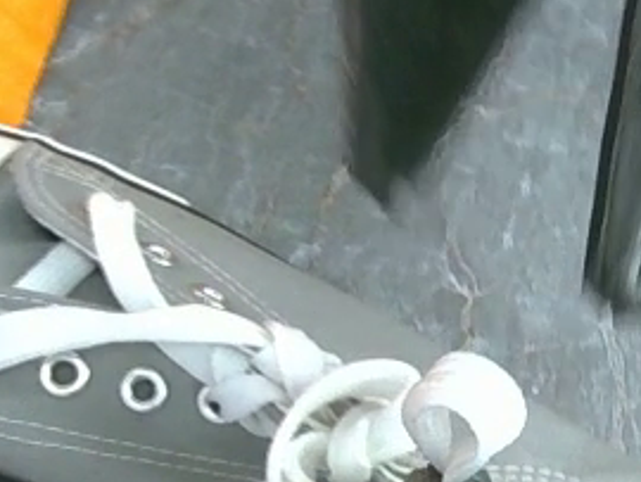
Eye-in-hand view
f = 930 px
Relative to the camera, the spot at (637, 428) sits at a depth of 10.3 in.
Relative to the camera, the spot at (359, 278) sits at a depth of 10.7 in.
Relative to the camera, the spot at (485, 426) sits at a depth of 4.8 in.
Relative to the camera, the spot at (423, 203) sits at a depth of 11.4 in.
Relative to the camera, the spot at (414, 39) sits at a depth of 5.5 in.
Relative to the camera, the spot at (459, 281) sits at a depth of 10.9 in.
